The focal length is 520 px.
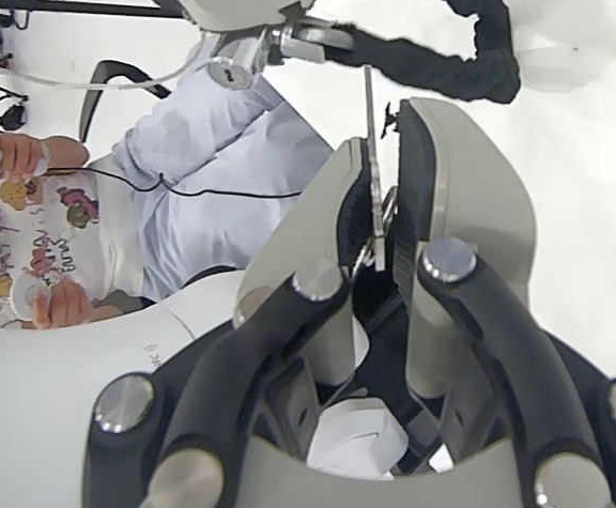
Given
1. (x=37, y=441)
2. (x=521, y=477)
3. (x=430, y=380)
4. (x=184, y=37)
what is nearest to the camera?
(x=521, y=477)

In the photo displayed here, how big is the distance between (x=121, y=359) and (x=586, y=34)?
0.46 meters

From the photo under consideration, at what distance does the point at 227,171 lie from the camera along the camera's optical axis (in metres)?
0.93

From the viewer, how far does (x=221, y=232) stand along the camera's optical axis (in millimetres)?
969

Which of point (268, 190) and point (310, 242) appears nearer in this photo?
point (310, 242)

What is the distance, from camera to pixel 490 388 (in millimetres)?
74

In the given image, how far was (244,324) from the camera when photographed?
0.09 meters

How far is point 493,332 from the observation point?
0.243 ft

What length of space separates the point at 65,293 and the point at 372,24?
0.75 metres

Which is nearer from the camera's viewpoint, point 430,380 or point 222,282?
point 430,380

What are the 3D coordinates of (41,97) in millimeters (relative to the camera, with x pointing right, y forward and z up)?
(-1704, 3405, 990)

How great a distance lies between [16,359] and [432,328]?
46.6 centimetres

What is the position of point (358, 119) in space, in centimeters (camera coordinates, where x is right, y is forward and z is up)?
(4.9, 53.1, 14.0)

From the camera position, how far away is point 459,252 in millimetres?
83

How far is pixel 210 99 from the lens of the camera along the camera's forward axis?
933 millimetres

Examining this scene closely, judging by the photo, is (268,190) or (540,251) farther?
(268,190)

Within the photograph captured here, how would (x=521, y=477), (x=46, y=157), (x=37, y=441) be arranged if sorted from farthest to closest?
(x=46, y=157) → (x=37, y=441) → (x=521, y=477)

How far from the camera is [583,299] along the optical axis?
0.38 metres

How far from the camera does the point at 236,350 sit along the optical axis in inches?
3.17

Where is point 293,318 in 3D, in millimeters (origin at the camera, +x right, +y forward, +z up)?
(-2, 86, -10)

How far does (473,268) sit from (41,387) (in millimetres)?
455

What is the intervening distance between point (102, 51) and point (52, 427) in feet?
8.41

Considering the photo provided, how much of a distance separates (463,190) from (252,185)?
0.81 m
